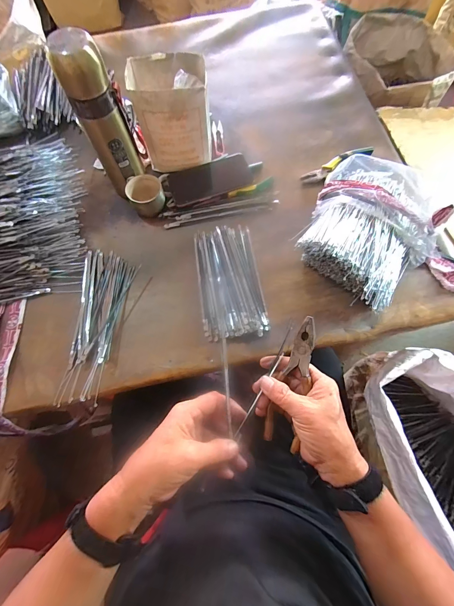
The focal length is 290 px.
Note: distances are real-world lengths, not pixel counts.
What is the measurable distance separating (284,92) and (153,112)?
1.174 ft

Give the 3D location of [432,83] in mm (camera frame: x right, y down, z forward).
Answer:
(650, -692, 901)

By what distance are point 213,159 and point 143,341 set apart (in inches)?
15.06

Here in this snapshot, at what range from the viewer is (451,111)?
945 mm

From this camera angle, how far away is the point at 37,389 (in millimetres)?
430

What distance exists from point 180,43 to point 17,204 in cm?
59.1

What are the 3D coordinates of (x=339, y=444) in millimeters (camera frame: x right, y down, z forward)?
(110, 139, 280)

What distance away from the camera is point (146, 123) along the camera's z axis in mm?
467

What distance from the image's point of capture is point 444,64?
36.75 inches

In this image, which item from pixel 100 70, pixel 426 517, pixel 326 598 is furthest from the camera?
pixel 426 517

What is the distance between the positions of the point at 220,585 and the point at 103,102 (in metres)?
0.595

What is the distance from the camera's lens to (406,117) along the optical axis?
2.969 feet

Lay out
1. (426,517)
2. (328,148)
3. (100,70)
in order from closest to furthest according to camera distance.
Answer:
(100,70) < (426,517) < (328,148)

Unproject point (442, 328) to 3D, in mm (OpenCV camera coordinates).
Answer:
(788, 94, 1043)

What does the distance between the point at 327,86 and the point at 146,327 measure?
2.134ft

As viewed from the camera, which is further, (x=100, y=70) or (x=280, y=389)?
(x=100, y=70)

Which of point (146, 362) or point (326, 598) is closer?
point (326, 598)

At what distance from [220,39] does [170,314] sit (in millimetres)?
730

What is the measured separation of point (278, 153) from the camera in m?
0.590

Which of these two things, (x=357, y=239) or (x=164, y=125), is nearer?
(x=357, y=239)

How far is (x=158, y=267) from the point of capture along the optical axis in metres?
0.500

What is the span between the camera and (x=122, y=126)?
17.39 inches

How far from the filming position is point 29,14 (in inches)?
33.67
